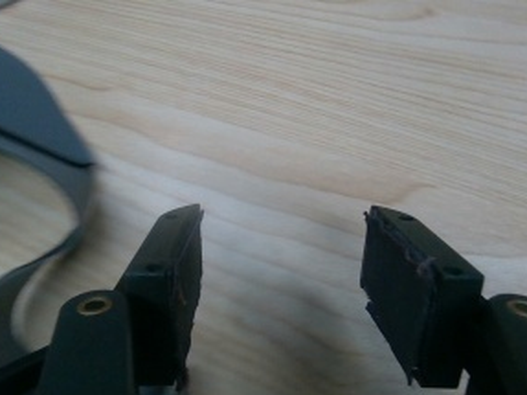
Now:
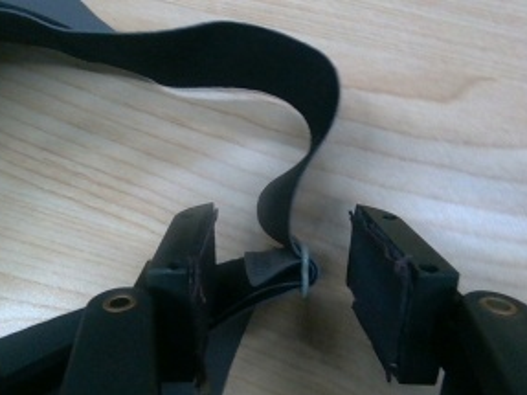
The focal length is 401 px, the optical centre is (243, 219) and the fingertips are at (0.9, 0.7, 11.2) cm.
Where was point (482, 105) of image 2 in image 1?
[423, 210]
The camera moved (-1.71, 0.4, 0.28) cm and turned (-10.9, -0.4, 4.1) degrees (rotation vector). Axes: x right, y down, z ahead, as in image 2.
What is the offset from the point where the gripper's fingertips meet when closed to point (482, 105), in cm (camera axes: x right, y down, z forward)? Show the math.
In image 1: (423, 210)
Lens distortion: small
Without the rotation = (423, 210) rotated by (10.9, 0.4, -4.1) degrees = (427, 119)
Shift in x = 427 - 482 = -55 px
Pixels from centre = 427 - 243 = 184 px
Depth = (focal length * move right - pixels from centre * move ahead) / shift = (401 * (-1.71) - 184 * 0.28) / (-55) = (-685.71 - 51.52) / (-55) = -737.23 / (-55) = 13.4 cm
Right of the camera = (x - centre x) * depth / focal length = (482 - 243) * 13.4 / 401 = 8.0 cm
Down from the camera = (y - centre y) * depth / focal length = (105 - 219) * 13.4 / 401 = -3.8 cm
From the fingertips = (right, down, depth) - fingertips = (8.0, -3.8, 13.4) - (0.9, 0.7, 11.2) = (7.1, -4.5, 2.2) cm
Would the fingertips close on that exact spot? no
